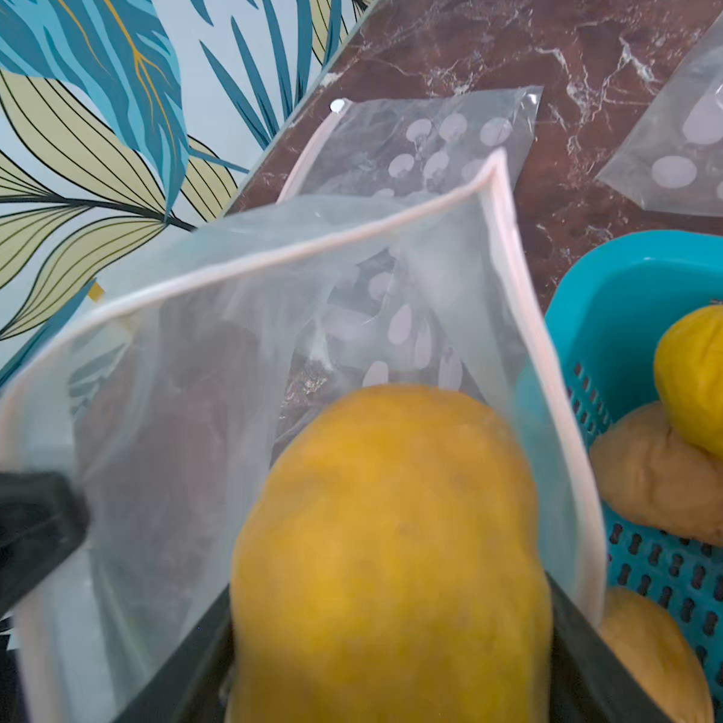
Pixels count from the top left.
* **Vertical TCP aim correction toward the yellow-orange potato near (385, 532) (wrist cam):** up
